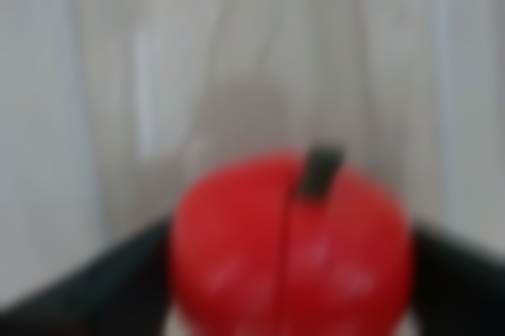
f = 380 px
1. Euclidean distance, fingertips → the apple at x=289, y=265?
3.7 cm
